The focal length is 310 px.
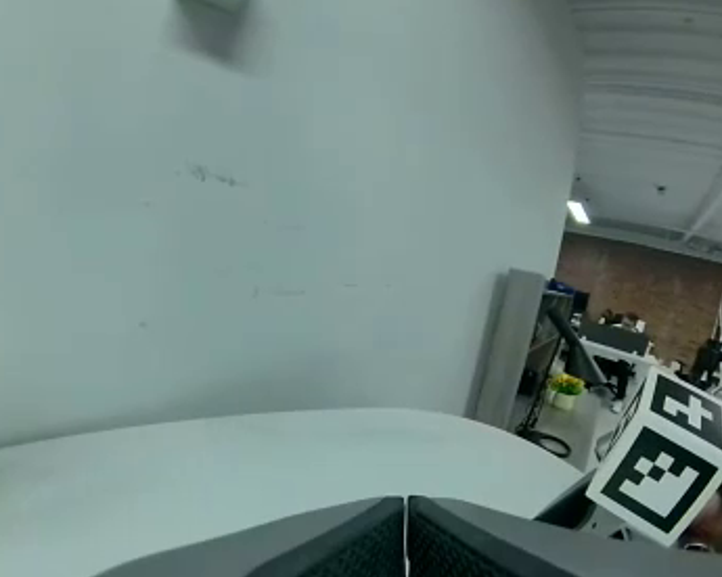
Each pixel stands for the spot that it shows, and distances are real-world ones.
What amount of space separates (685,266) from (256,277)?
5324 mm

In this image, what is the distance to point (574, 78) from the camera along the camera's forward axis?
4.747ft

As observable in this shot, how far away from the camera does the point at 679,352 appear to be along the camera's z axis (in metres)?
3.054

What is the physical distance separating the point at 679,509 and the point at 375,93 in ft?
2.228

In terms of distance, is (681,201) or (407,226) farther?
(681,201)

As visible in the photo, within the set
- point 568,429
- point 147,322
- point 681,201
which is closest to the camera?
point 147,322

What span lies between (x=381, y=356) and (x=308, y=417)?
11.45 inches

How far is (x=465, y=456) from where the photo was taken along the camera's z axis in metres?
0.377

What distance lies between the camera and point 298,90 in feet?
1.495

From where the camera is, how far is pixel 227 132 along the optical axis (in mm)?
401

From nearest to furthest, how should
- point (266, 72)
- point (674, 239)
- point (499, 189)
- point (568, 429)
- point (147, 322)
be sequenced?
1. point (147, 322)
2. point (266, 72)
3. point (499, 189)
4. point (568, 429)
5. point (674, 239)

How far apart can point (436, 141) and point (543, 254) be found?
1071 mm

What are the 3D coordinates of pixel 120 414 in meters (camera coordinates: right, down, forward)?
(-0.319, 0.151, 0.346)

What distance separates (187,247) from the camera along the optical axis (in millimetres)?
393

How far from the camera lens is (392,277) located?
67.8 centimetres

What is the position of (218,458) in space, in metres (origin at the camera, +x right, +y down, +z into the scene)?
(-0.169, 0.189, 0.319)

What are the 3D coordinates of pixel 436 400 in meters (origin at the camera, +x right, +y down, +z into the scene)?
(0.234, 0.349, 0.926)

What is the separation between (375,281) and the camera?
0.646 m

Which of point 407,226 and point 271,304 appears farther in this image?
point 407,226

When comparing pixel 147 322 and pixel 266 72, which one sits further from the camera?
pixel 266 72

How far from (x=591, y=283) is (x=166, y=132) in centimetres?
514.3

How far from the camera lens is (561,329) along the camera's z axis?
920 millimetres

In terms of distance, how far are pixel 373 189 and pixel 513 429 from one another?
1006 millimetres
